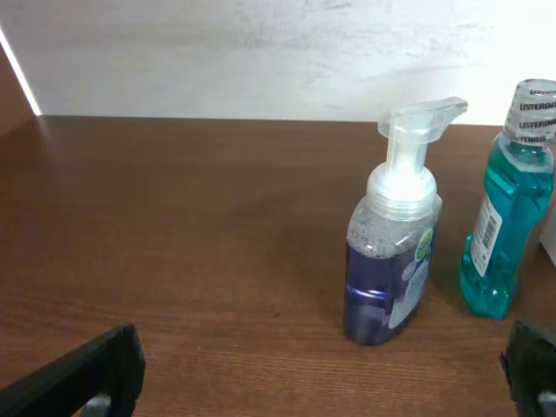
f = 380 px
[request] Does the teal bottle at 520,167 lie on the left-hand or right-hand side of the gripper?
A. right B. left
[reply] A. right
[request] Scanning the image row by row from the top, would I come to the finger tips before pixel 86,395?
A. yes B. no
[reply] A. yes
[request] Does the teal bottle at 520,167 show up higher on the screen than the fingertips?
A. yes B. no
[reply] A. yes
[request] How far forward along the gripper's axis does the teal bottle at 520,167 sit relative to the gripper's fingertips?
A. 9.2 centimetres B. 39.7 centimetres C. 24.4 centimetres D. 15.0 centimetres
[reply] D. 15.0 centimetres
